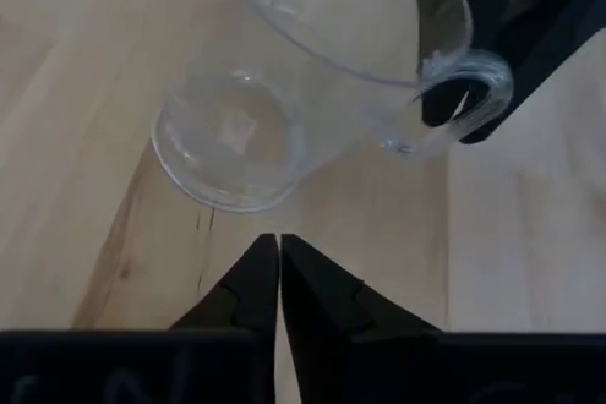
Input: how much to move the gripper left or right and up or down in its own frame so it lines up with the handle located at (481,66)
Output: Move the gripper 5.1 cm to the right and 5.0 cm up.
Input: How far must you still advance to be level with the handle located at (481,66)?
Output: That'd be 1.0 cm.
